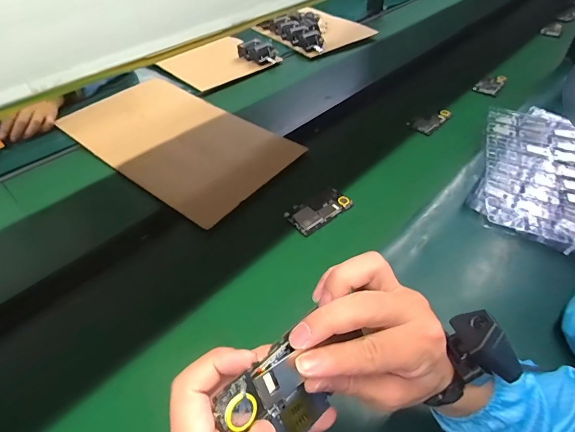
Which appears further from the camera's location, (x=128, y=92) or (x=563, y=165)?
(x=128, y=92)

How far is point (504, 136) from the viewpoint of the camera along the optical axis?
76.8 centimetres

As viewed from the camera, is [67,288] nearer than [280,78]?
Yes

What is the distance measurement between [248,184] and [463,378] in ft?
1.614

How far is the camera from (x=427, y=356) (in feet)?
0.771

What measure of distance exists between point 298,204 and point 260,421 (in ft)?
1.602

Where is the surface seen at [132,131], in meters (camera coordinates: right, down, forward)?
(-0.352, -0.193, 0.828)

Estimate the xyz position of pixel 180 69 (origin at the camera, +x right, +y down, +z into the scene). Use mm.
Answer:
(-320, -437, 1083)

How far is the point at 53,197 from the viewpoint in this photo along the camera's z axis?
26.57 inches

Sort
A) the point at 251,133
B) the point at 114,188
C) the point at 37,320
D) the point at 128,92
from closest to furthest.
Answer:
the point at 37,320
the point at 114,188
the point at 251,133
the point at 128,92

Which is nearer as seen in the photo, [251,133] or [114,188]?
[114,188]

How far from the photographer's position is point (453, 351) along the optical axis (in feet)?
0.969

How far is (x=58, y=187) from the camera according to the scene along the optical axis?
27.37 inches

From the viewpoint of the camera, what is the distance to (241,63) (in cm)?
108.8

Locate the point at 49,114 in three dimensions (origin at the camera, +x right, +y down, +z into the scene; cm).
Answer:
(-54.2, -23.2, 82.9)

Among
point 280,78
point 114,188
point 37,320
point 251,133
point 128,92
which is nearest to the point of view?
point 37,320

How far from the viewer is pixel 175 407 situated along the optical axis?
0.631ft

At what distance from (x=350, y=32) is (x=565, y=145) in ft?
2.473

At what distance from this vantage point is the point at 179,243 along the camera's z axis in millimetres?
638

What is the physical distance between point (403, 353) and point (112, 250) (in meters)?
0.534

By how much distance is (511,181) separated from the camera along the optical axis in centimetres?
67.8

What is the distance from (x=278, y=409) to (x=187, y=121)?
0.754 meters

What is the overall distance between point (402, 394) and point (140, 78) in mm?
1121
